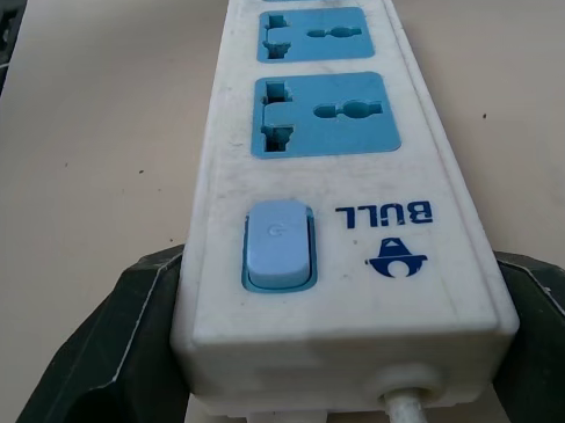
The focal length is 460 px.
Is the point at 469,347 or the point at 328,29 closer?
the point at 469,347

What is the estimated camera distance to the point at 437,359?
0.234 feet

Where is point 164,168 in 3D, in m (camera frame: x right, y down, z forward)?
(-0.040, -0.015, 0.159)

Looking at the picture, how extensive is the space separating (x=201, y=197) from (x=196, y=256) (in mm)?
15

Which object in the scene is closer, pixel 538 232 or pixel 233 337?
pixel 233 337

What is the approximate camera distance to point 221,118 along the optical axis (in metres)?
0.109

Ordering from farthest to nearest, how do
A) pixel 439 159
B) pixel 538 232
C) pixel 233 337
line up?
pixel 538 232, pixel 439 159, pixel 233 337

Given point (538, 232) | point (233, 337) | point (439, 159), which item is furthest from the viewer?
point (538, 232)

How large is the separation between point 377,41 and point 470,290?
0.085 meters

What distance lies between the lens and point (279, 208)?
0.083 meters

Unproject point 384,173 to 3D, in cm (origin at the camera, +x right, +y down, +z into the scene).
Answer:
(2.0, -0.8, 9.1)

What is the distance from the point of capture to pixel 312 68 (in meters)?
0.122

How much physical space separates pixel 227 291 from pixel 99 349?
0.021 meters

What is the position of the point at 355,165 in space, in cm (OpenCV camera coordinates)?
(1.5, -0.9, 9.3)

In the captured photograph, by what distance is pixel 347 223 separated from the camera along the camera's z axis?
0.082 metres

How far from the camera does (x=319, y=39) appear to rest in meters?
0.132

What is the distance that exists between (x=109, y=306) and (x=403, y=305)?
0.146ft

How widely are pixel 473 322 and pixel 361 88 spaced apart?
66mm

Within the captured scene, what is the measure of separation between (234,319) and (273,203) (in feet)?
0.075

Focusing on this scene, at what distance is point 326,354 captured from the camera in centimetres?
7.1

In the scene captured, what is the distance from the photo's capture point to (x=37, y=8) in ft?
0.901

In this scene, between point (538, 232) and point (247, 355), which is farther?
point (538, 232)

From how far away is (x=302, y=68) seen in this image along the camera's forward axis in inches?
4.80
